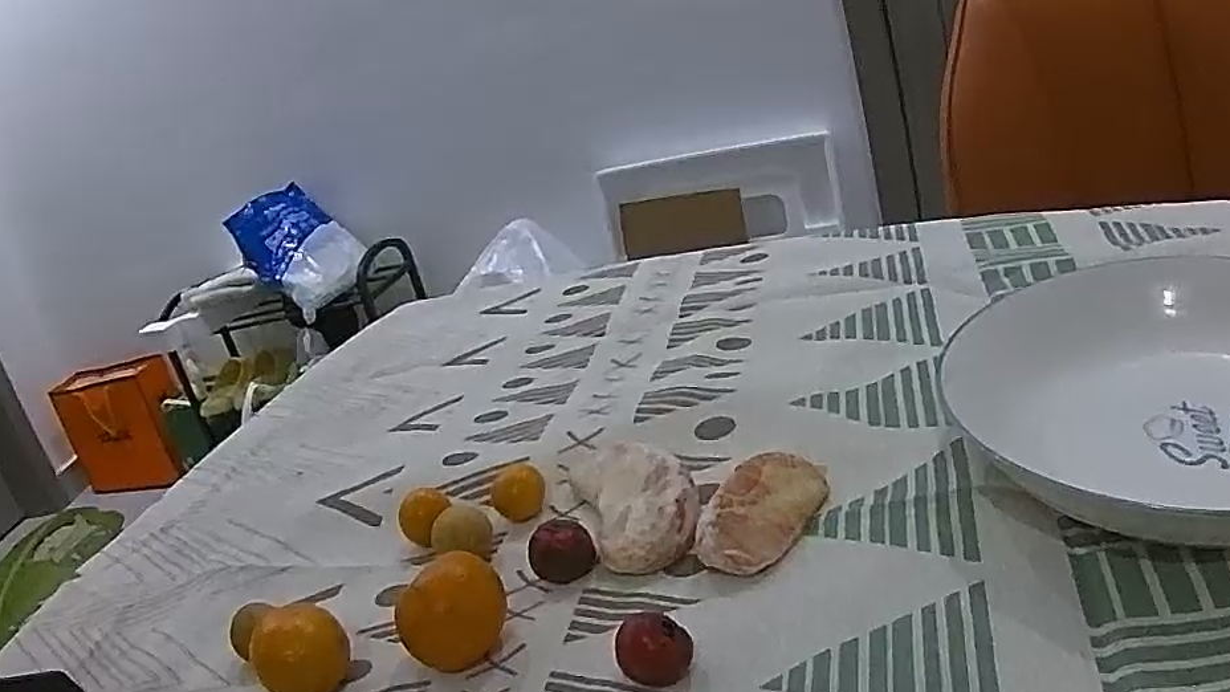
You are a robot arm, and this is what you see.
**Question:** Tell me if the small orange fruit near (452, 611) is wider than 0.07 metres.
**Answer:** No.

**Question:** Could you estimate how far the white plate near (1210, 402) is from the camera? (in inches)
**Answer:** I'd say 14.6 inches.

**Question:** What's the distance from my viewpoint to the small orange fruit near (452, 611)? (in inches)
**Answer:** Maybe 13.2 inches.

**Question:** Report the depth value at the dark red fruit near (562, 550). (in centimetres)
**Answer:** Close to 37.7 centimetres.

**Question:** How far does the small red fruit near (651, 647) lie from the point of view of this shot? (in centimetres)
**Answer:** 31.1 centimetres from the camera.

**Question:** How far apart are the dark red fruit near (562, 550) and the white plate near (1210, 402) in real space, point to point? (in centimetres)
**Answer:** Roughly 27.2 centimetres in a straight line.

